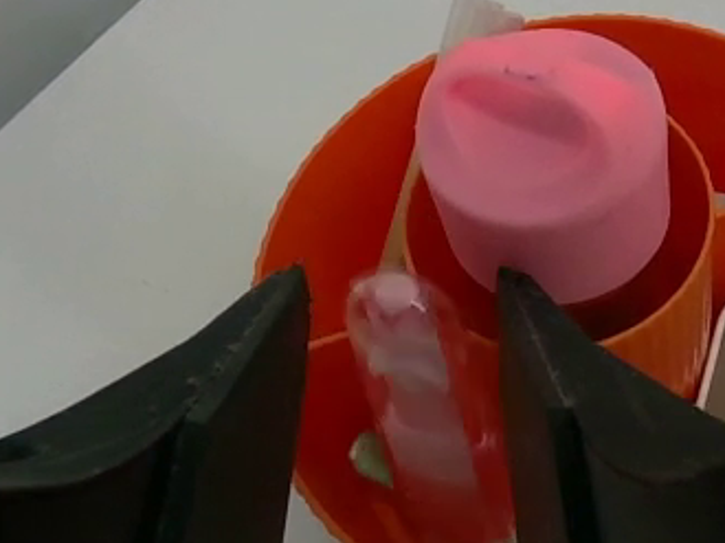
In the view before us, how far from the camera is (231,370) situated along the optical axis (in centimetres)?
10.3

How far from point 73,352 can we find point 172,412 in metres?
0.261

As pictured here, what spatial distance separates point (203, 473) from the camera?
0.291 feet

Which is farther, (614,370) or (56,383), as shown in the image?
(56,383)

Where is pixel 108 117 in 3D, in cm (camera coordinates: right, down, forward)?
(-11.3, -6.9, 39.1)

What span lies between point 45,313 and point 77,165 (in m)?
0.071

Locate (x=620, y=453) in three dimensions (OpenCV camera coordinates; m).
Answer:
(0.021, 0.015, 0.071)

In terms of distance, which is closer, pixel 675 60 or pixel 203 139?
pixel 675 60

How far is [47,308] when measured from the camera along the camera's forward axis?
0.349m

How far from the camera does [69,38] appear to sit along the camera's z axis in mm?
521

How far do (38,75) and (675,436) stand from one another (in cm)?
51.2

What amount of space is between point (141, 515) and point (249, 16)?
354 mm

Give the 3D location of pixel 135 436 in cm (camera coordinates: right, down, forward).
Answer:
(-2.1, 1.5, 8.3)

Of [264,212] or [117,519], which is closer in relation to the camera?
[117,519]

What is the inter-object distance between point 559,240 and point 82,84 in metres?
0.324

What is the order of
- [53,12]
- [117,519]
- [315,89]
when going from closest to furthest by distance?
[117,519] → [315,89] → [53,12]

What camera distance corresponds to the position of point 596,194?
5.27 inches

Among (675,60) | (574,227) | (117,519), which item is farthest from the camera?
(675,60)

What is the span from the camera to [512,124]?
0.141m

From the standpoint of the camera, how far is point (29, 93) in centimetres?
52.2

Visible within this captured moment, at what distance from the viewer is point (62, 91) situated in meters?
0.409

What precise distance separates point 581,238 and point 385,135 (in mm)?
107

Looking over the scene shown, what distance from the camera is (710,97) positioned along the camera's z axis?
23.9 cm
